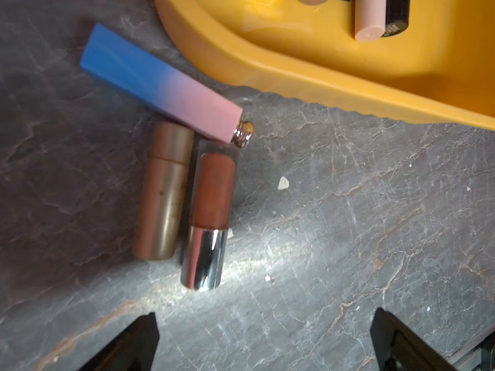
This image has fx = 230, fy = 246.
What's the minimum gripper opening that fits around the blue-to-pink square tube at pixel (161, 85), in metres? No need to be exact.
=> 0.02
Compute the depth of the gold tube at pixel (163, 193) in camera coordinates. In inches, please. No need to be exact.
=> 4
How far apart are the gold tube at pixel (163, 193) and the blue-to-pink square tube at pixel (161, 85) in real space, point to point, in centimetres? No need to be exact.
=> 5
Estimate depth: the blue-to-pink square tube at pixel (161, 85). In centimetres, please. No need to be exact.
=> 11
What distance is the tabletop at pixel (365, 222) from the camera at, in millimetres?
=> 194
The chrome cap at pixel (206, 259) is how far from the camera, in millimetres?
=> 124
